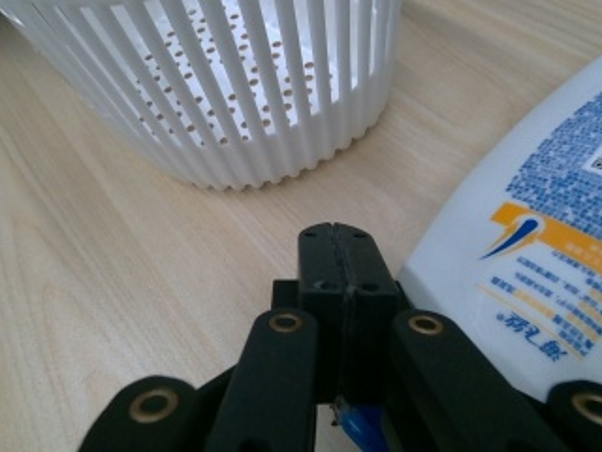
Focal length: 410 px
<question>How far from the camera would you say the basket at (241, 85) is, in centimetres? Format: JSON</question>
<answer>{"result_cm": 11.0}</answer>
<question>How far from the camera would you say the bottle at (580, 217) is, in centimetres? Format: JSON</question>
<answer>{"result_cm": 10.0}</answer>
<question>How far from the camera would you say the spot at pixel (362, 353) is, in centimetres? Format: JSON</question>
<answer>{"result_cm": 7.6}</answer>
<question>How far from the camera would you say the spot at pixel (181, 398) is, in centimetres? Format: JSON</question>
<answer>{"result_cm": 5.6}</answer>
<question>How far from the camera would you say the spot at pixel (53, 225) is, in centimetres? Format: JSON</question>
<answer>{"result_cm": 16.9}</answer>
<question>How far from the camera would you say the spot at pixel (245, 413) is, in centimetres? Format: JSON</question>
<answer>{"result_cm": 5.1}</answer>
